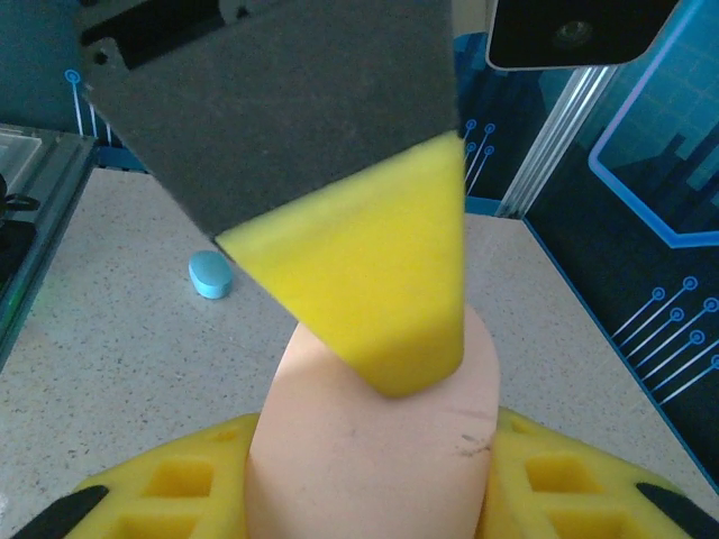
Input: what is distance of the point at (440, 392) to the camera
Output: 0.077 m
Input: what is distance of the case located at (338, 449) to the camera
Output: 0.072 m
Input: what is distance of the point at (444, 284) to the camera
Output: 0.059 m
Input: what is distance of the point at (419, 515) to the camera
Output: 0.068 m
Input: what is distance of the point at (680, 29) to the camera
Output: 0.589 m
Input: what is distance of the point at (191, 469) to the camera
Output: 0.070 m
